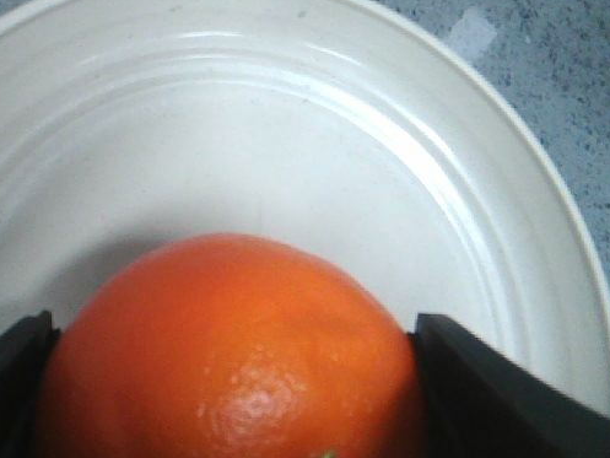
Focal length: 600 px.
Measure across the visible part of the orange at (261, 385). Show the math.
Real size ~ 6.2 cm
Endpoints: (43, 385), (417, 385)
Apparent size = 417 - 43 = 374 px
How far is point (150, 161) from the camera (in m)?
0.162
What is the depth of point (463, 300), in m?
0.181
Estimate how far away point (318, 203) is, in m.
0.175
